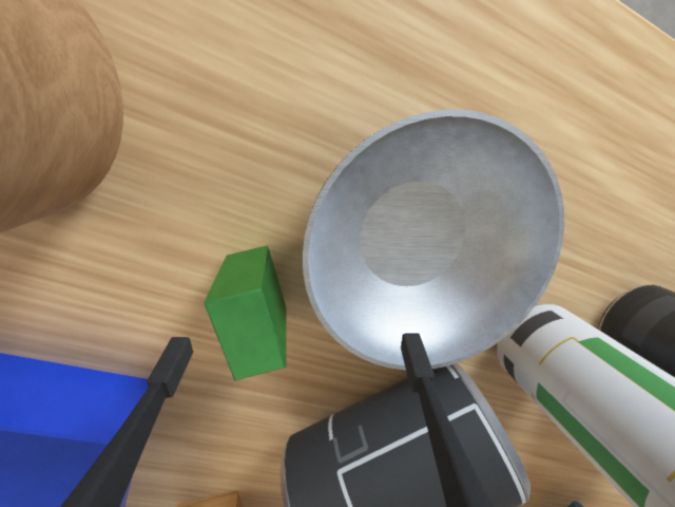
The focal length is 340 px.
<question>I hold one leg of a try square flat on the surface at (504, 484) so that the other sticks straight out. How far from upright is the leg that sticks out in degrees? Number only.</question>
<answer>13</answer>
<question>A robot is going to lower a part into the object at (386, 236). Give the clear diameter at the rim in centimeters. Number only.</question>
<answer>12</answer>
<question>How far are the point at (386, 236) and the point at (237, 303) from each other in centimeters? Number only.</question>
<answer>9</answer>
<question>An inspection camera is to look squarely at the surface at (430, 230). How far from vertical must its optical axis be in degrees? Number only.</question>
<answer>0</answer>
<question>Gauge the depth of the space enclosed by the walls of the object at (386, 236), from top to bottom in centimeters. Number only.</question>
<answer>3</answer>
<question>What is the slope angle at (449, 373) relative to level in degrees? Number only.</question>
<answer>81</answer>
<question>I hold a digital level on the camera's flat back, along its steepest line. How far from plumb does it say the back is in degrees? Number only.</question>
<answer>69</answer>
